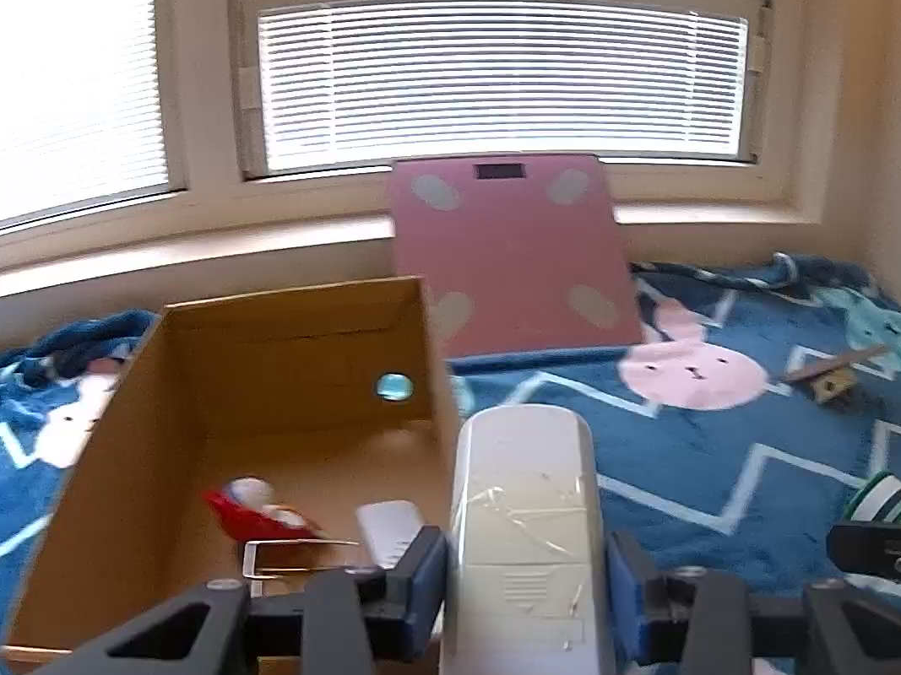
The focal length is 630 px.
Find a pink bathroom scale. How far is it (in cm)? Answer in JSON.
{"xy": [513, 253], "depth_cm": 67.7}
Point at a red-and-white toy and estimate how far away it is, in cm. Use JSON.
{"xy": [252, 510], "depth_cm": 37.5}
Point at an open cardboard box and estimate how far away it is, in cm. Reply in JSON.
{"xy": [100, 447], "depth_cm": 30.2}
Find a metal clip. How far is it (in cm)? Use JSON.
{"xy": [251, 558], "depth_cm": 36.8}
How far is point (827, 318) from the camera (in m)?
0.722
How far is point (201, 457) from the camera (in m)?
0.477
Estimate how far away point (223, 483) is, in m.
0.452
